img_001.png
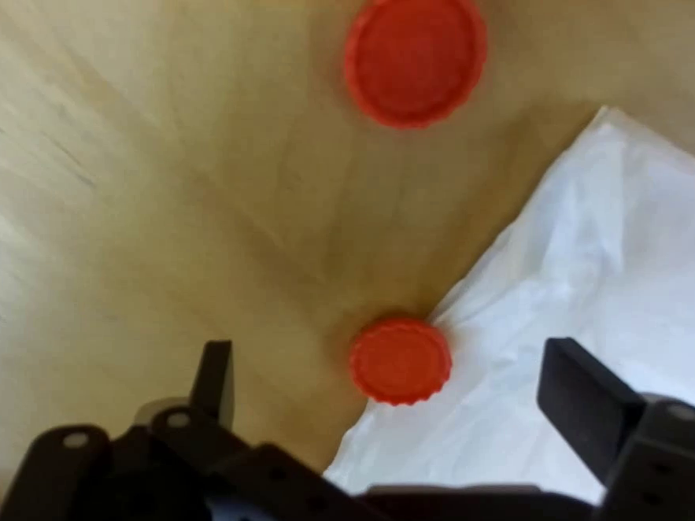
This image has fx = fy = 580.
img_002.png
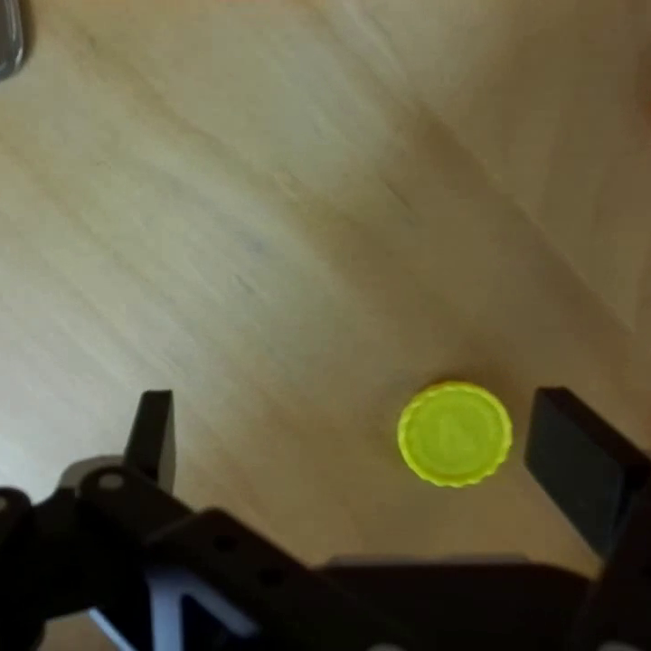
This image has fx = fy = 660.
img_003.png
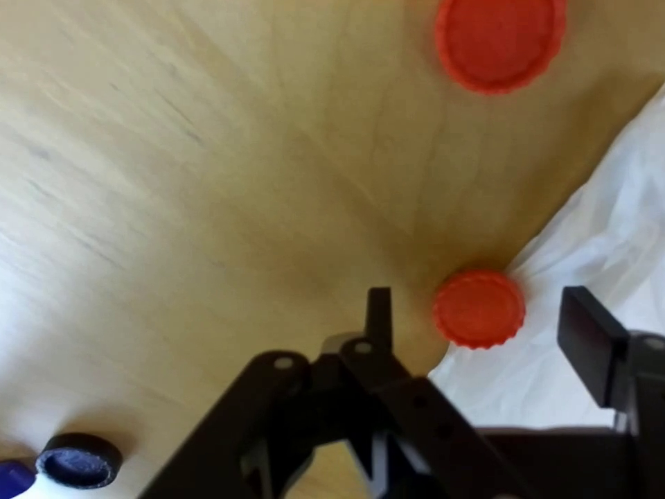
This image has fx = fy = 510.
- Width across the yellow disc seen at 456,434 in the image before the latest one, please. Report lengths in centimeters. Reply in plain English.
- roughly 3.3 centimetres
